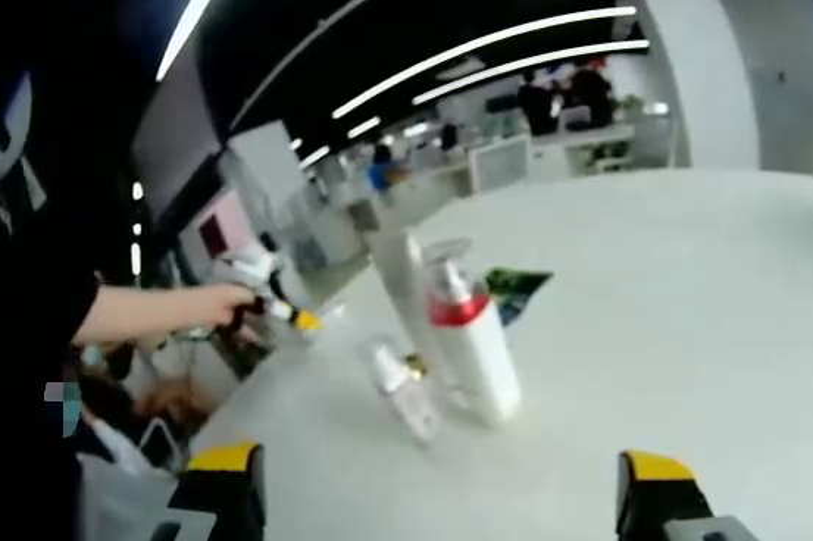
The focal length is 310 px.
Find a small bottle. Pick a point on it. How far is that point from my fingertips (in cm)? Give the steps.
Where the fingertips would meet: at (468, 435), depth ≈ 12.8 cm
Small bottle: at (463, 315), depth ≈ 20.9 cm
Forward = object depth - fingertip depth = 20.9 - 12.8 = 8.1 cm
Right of the fingertips ≈ 0.3 cm
Down from the fingertips ≈ -5.1 cm
Distance = √(forward² + right² + down²) = √(8.1² + 0.3² + (-5.1)²) = 9.6 cm
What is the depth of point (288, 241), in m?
3.931
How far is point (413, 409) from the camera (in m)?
0.247
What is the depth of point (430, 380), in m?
0.353
